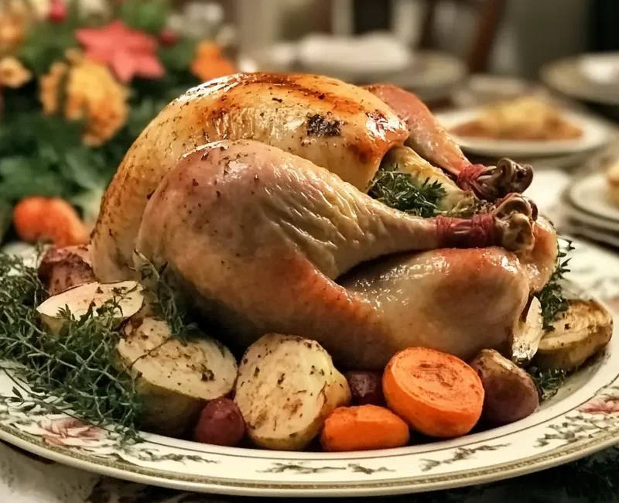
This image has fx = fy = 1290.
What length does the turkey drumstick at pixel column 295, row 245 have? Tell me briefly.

265 mm, roughly.

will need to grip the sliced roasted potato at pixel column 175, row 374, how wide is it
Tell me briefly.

Around 71 mm, I'd say.

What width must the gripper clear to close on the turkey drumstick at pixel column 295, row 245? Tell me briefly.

Looks like 119 mm.

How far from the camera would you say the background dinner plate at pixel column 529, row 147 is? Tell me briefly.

That's 1573 mm.

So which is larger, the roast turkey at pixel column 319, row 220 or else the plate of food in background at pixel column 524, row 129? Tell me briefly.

the roast turkey

